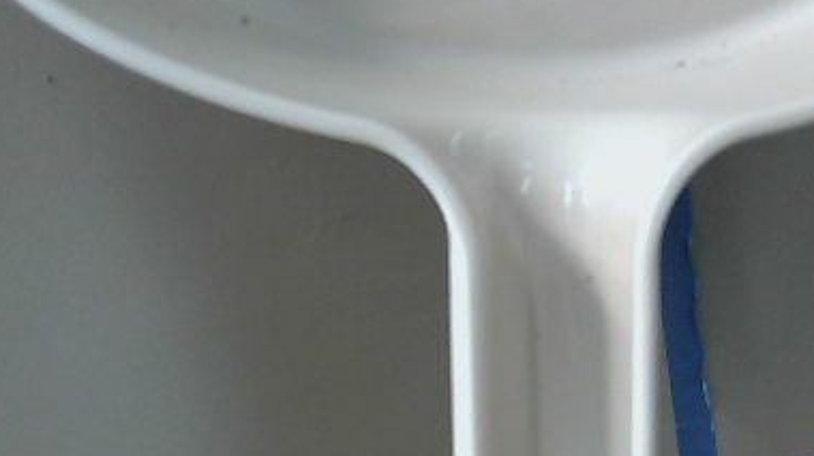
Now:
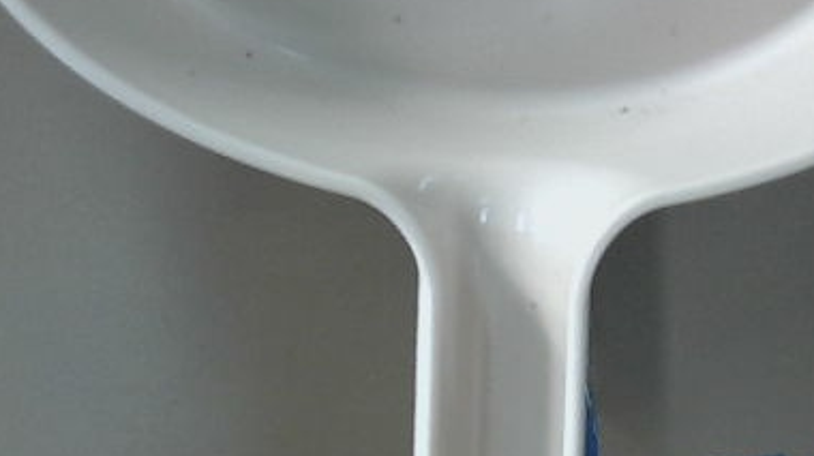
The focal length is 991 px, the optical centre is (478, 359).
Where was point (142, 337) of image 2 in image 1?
[249, 359]
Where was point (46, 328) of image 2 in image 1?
[152, 356]
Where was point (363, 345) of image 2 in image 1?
hidden
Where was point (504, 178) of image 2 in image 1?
moved
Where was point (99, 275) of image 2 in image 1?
[204, 299]
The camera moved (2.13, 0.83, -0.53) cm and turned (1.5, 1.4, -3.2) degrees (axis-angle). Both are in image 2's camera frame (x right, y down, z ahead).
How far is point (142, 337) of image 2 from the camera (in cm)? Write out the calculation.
Match in image 1: (249, 359)
Lens distortion: small
Corrected for the turn = (249, 359) rotated by (-1.5, -1.4, 3.2) degrees = (223, 371)
Disparity in x = 223 - 142 = 81 px
Pixels from centre = 223 - 478 = -255 px
Depth = (focal length × move right - pixels from centre × move ahead) / disparity = (991 × 2.13 - (-255) × (-0.53)) / 81 = (2110.83 - 135.15) / 81 = 1975.68 / 81 = 24.4 cm
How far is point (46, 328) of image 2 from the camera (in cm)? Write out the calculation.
Match in image 1: (152, 356)
Lens distortion: small
Corrected for the turn = (152, 356) rotated by (-1.5, -1.4, 3.2) degrees = (125, 363)
Disparity in x = 125 - 46 = 79 px
Pixels from centre = 125 - 478 = -353 px
Depth = (focal length × move right - pixels from centre × move ahead) / disparity = (991 × 2.13 - (-353) × (-0.53)) / 79 = (2110.83 - 187.09) / 79 = 1923.74 / 79 = 24.4 cm
